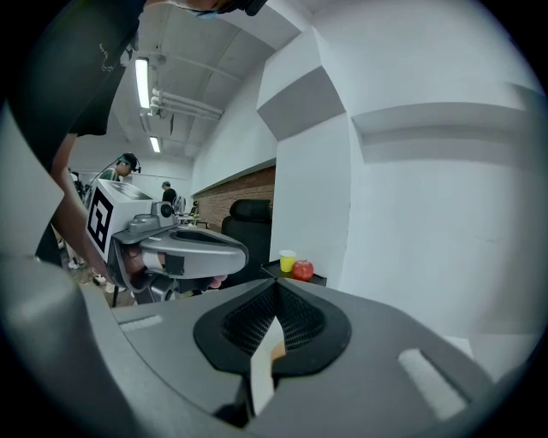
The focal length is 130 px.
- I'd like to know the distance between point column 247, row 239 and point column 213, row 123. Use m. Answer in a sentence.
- It comes to 3.14m.
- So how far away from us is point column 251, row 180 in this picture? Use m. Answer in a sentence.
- It's roughly 1.34m from the lens.
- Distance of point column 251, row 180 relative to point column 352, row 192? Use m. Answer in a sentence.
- I'd say 1.11m.
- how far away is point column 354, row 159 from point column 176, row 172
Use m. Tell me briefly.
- Approximately 5.74m.
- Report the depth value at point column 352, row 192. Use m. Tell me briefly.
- Approximately 0.41m.
